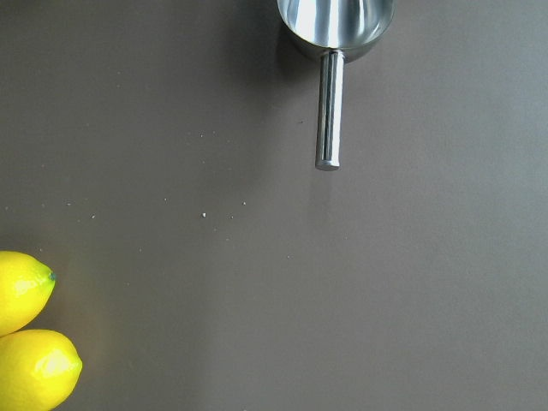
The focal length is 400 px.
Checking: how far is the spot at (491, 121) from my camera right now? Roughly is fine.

About 369 mm from the camera.

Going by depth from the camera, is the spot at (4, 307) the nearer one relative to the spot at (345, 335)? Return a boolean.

True

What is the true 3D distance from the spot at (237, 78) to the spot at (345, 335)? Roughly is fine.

They're about 254 mm apart.

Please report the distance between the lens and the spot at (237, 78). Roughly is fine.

Around 365 mm.

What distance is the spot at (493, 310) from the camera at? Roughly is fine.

Maybe 360 mm.

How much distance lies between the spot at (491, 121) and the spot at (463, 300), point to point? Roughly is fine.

It's about 168 mm.

